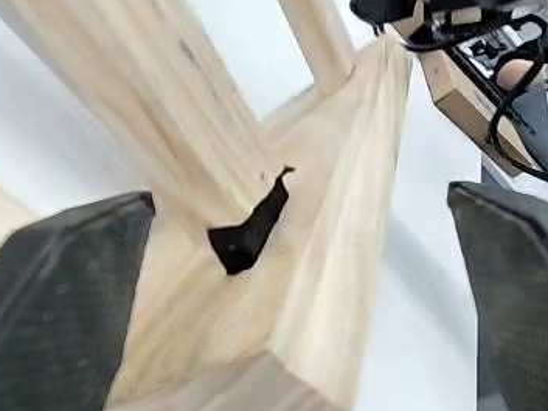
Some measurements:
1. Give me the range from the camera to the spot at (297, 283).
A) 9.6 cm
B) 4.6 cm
A
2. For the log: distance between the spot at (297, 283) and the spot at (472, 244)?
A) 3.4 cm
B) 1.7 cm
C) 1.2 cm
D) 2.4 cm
A
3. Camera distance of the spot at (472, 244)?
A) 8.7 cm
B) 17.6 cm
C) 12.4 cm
A
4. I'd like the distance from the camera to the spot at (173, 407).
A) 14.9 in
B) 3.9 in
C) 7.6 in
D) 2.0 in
B
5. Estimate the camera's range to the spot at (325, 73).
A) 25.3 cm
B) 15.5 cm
A
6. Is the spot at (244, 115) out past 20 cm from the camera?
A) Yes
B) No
B
